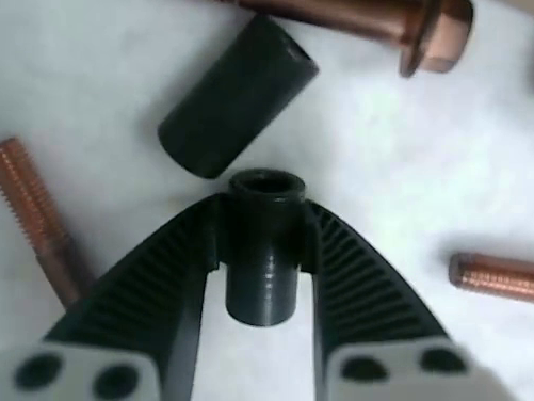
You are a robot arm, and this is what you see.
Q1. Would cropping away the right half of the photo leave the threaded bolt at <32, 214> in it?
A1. Yes

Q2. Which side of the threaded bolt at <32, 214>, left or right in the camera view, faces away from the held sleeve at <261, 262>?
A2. Left

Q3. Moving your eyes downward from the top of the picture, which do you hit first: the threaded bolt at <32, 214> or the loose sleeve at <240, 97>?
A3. The loose sleeve

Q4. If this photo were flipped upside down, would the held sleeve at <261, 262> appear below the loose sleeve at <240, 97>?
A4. No

